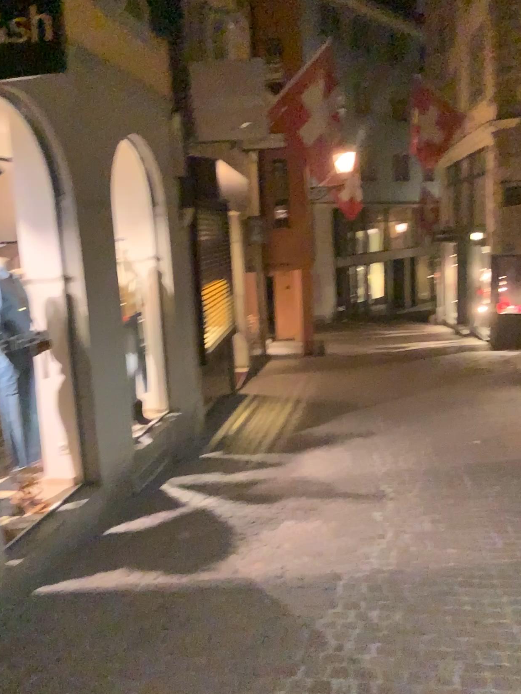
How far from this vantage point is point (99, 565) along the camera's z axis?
13.1ft

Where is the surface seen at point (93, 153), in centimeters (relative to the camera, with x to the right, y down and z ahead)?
(-118, -137, 475)

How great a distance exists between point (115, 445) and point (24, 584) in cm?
139

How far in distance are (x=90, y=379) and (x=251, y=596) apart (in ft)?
6.52

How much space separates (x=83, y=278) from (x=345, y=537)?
2.47 metres

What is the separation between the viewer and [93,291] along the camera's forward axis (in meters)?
4.73

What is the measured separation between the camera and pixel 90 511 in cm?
467

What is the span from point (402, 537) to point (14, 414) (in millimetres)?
2539

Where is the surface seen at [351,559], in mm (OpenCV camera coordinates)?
(540, 1258, 3990)

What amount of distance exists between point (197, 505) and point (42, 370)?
1.50 m

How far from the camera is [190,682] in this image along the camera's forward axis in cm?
280

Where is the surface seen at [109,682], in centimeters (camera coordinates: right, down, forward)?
(-63, 140, 283)

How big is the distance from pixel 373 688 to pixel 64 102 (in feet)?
12.8

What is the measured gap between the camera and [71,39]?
4.69 m

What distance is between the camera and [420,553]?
13.3 feet

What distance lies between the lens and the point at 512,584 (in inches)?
142

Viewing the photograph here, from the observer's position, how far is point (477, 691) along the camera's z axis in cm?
268

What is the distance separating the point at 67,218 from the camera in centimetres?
453
